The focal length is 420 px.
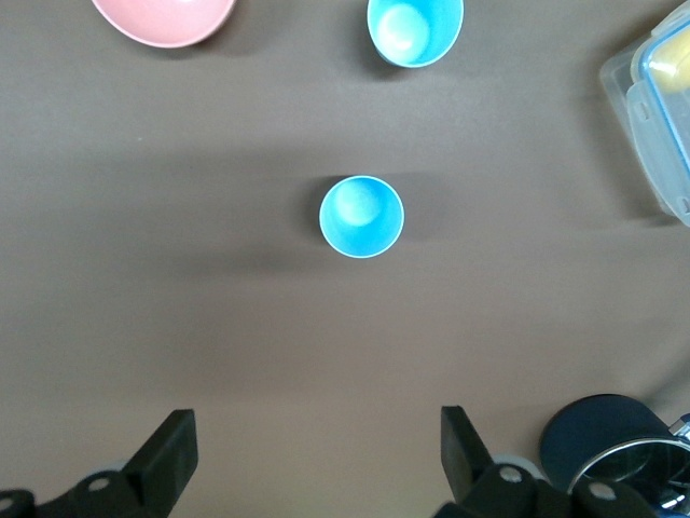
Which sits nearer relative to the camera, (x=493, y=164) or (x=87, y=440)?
(x=493, y=164)

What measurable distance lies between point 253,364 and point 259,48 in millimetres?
355

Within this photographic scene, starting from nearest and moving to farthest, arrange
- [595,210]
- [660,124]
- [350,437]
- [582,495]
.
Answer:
[582,495], [660,124], [595,210], [350,437]

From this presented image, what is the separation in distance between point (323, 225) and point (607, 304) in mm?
351

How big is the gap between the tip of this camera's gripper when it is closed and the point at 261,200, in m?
0.327

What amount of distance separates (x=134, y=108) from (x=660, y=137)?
0.498 metres

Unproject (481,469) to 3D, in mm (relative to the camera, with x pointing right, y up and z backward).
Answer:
(36, -57, -113)

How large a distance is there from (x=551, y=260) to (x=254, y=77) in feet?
1.238

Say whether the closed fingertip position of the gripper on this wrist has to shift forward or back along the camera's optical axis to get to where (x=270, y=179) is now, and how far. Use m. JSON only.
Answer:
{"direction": "forward", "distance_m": 0.283}

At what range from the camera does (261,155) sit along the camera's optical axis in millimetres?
439

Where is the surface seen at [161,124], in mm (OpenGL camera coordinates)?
(-192, 140, -428)

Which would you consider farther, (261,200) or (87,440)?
(87,440)

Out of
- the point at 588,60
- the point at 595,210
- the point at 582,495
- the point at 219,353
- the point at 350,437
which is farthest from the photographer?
the point at 350,437

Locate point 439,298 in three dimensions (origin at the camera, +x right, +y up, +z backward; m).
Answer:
(0.108, -0.044, -0.491)

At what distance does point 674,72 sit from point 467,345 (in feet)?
1.099

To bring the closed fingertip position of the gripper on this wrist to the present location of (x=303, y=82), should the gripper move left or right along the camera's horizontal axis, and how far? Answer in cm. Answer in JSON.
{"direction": "left", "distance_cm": 3.3}

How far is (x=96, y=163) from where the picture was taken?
44.0 cm

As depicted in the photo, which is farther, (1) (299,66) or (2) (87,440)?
(2) (87,440)

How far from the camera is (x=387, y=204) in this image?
43.0 centimetres

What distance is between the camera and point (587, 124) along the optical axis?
425 mm

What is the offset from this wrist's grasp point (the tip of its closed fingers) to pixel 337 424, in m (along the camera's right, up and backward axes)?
(-0.002, -0.156, -0.383)

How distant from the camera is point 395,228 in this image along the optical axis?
15.85 inches

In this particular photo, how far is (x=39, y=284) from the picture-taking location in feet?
1.587

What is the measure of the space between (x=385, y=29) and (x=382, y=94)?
0.190ft

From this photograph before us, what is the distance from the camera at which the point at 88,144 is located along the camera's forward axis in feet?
1.424

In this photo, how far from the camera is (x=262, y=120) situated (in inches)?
16.80

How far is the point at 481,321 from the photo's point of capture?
0.499 metres
